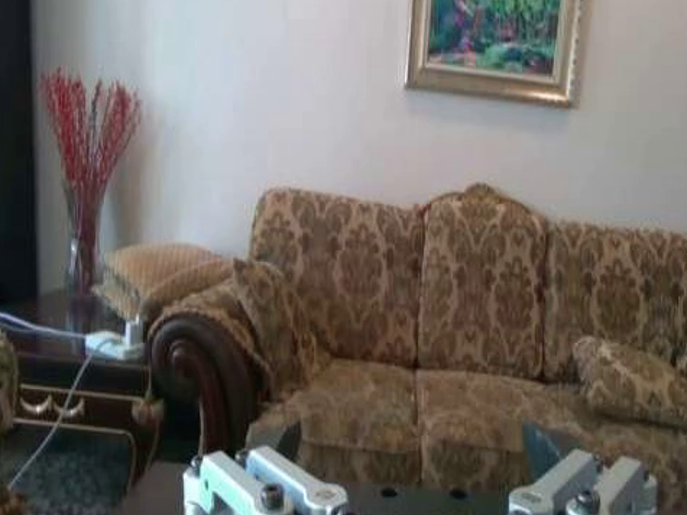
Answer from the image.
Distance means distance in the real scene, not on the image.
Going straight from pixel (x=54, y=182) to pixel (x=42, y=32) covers 0.53 metres.
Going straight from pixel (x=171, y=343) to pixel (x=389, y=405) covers 0.69 metres.
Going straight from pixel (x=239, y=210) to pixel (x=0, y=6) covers 1.17 metres.
